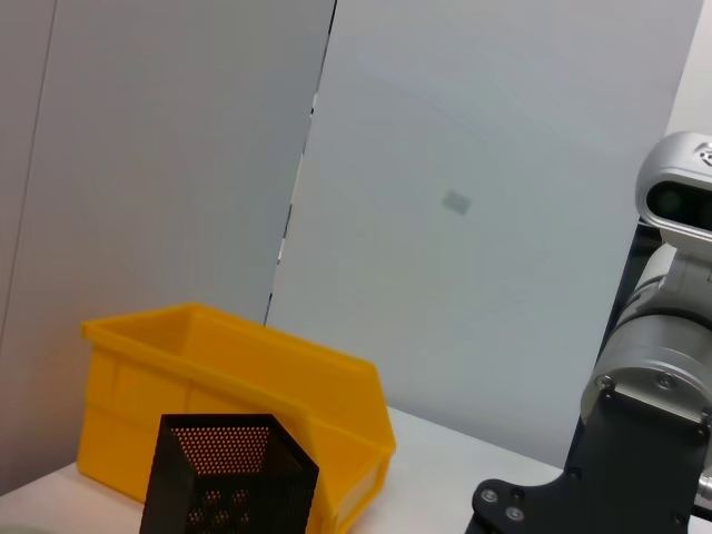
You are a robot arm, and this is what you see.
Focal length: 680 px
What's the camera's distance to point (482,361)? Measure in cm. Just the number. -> 81.3
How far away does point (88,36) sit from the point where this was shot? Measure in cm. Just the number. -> 48.0
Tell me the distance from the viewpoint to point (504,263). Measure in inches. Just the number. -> 31.3
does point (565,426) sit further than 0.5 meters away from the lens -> yes
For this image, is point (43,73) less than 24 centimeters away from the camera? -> no
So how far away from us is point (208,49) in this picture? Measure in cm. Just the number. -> 60.7
